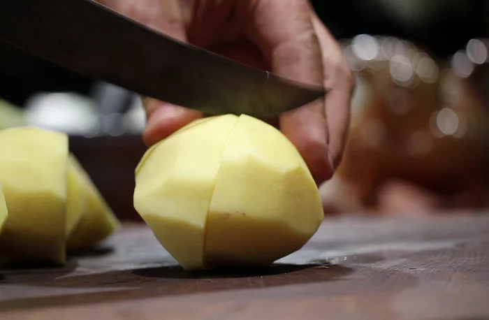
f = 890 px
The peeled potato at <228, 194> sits 322 millimetres from the camera.
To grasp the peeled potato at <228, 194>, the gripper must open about 70 millimetres.
